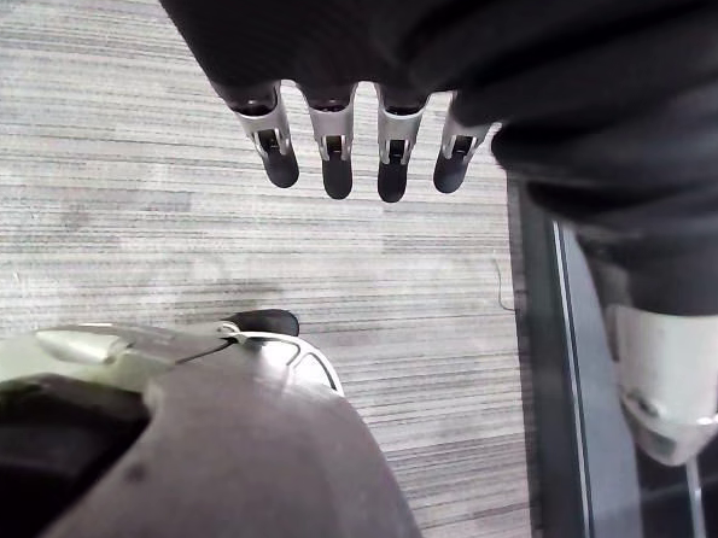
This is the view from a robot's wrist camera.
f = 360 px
> Looking at this photo, what's the depth of pixel (188,399), in centimetres? Format: JSON
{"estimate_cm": 11.4}
> How much distance separates the camera from pixel (267,141), in centimetres? Format: JSON
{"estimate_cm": 14.0}
> the depth at pixel (123,414), in centimetres? Format: JSON
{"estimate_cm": 9.7}
> Estimate depth: pixel (594,56). In centimetres, please. Format: JSON
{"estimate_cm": 5.0}
> State how much farther from the camera pixel (314,299) is than pixel (681,292). In centimetres, please. Format: JSON
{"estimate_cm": 54.2}
> Find the real distance, not the image one, between pixel (467,475) and pixel (123,414). In centimetres, please. Format: JSON
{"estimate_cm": 66.4}
